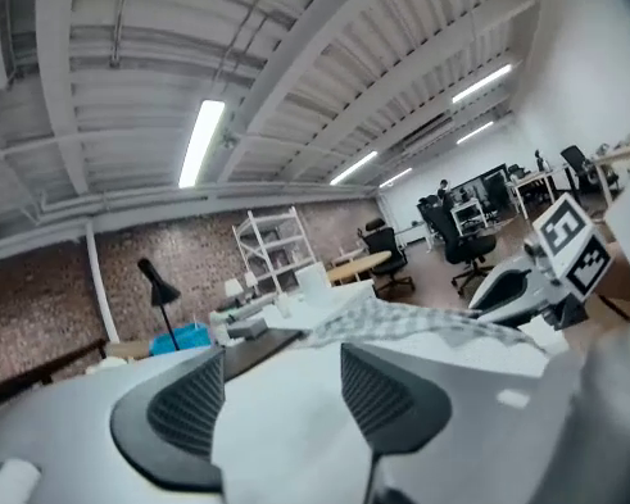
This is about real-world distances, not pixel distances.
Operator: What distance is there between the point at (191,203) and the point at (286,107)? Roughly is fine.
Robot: about 2.0 m
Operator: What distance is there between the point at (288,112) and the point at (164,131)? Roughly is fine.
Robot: about 1.6 m
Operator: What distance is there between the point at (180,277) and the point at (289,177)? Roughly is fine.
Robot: about 2.7 m
